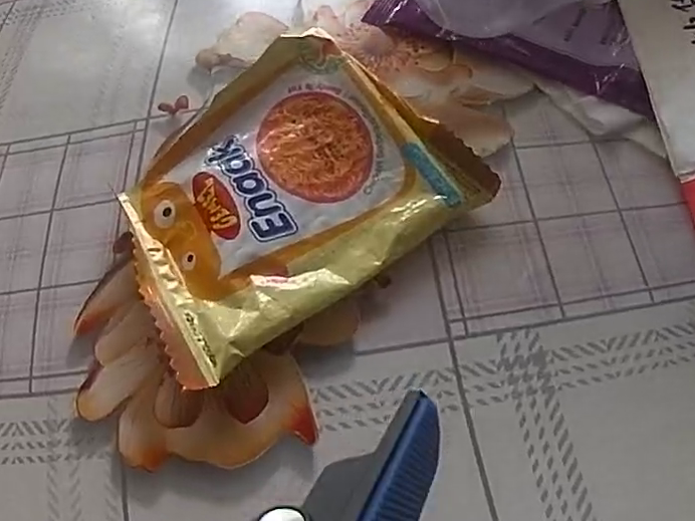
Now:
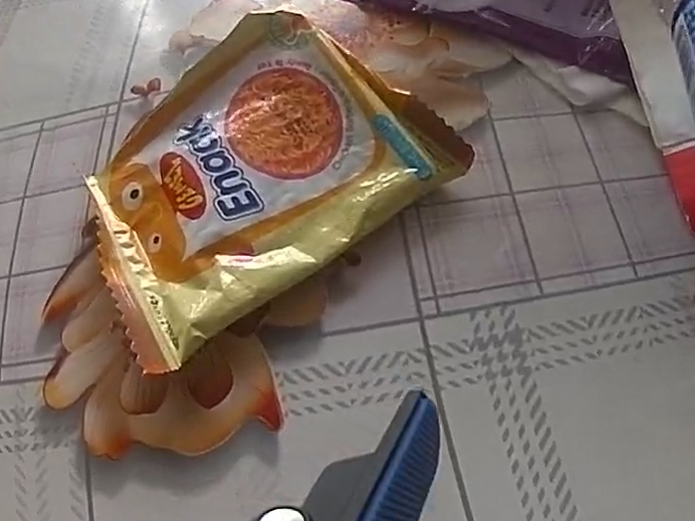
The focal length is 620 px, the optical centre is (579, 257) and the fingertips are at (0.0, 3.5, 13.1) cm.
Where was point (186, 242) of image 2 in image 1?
[221, 261]
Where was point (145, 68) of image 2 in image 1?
[171, 85]
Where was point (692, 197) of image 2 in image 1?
out of view
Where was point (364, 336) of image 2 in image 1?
[395, 356]
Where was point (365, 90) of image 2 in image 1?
[394, 117]
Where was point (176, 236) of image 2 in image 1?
[211, 255]
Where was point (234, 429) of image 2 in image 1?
[270, 443]
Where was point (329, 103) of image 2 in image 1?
[360, 129]
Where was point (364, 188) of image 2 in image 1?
[395, 213]
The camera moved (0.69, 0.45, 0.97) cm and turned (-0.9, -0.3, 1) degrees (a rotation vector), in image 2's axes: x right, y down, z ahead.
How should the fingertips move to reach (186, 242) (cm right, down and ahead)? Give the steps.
In image 1: (221, 261)
Lens distortion: too large to triangulate
Estimated depth ≈ 14.1 cm
Right of the camera ≈ -10.5 cm
Down from the camera ≈ -0.4 cm
From the fingertips = (right, down, depth) − fingertips = (-10.5, -0.4, 14.1) − (0.0, 3.5, 13.1) = (-10.5, -3.9, 1.0) cm
Between the fingers? no
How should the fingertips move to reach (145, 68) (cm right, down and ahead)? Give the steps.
In image 1: (171, 85)
Lens distortion: too large to triangulate
Estimated depth ≈ 17.4 cm
Right of the camera ≈ -15.6 cm
Down from the camera ≈ -6.8 cm
From the fingertips = (right, down, depth) − fingertips = (-15.6, -6.8, 17.4) − (0.0, 3.5, 13.1) = (-15.6, -10.3, 4.3) cm
Between the fingers? no
